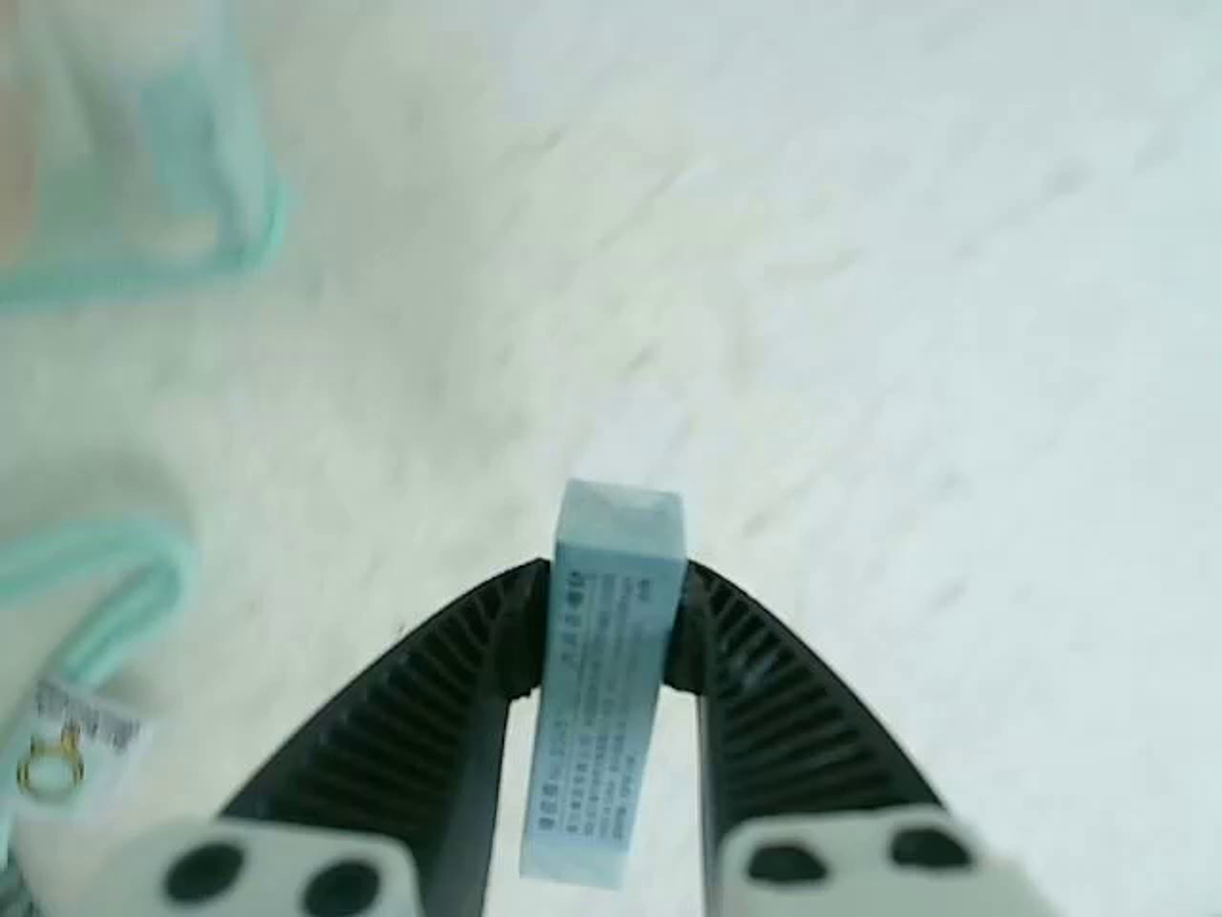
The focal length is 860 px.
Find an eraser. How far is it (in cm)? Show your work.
Pixel: (606, 669)
Endpoints: (543, 678), (659, 692)
Size in the image = sqrt((659 - 543)^2 + (692 - 678)^2) = 117 px
True size: about 1.7 cm
Depth = focal length * true size / size in the image = 860 * 1.7 / 117 = 12.5 cm
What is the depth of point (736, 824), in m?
0.083
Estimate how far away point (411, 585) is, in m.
0.219
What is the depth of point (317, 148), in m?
0.203
